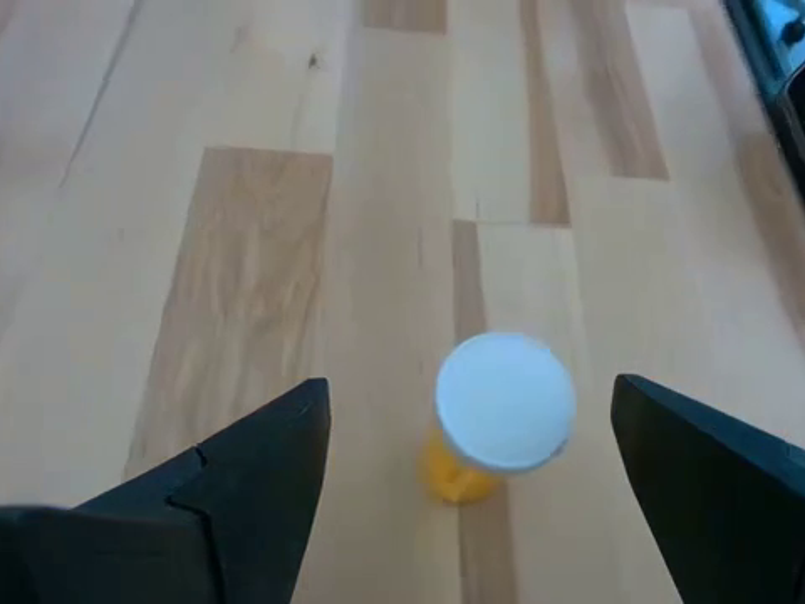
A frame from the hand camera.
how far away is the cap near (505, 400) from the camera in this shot 3.9 in
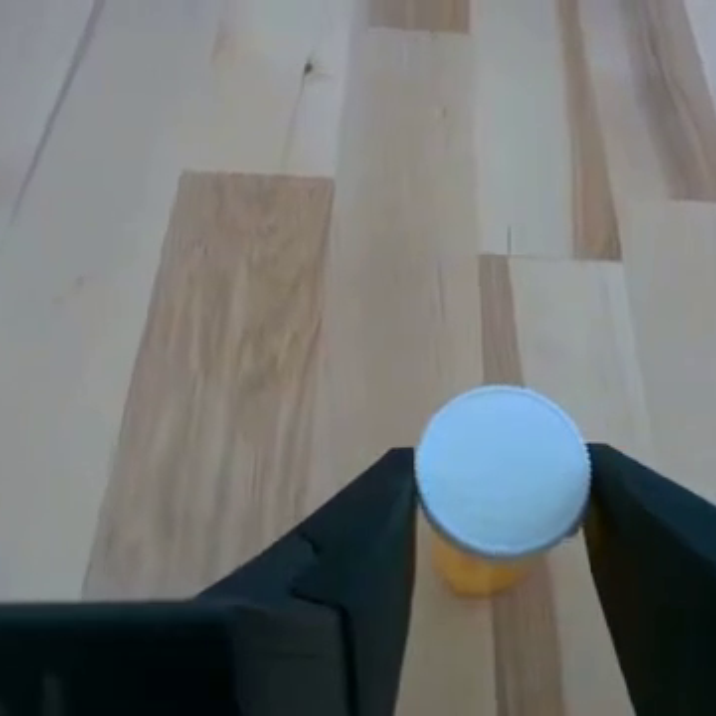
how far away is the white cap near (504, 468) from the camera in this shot 3.7 in
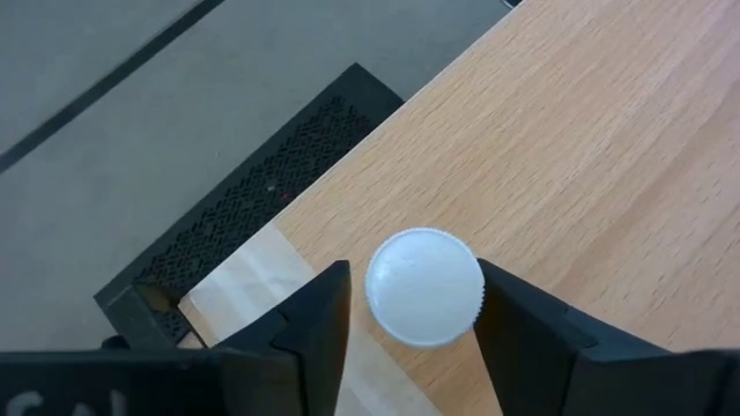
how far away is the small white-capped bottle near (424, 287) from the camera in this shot 3.1 in
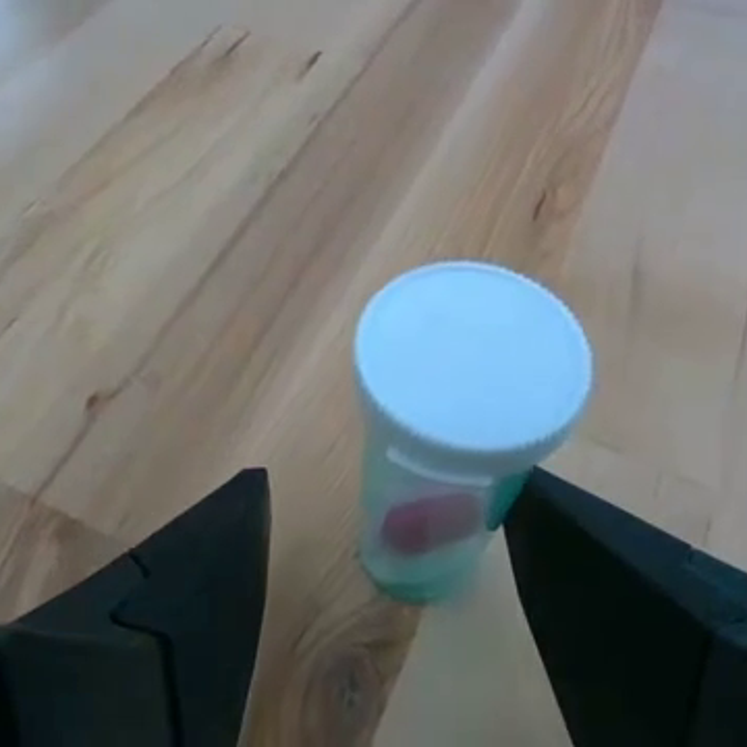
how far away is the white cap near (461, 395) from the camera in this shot 2.9 in
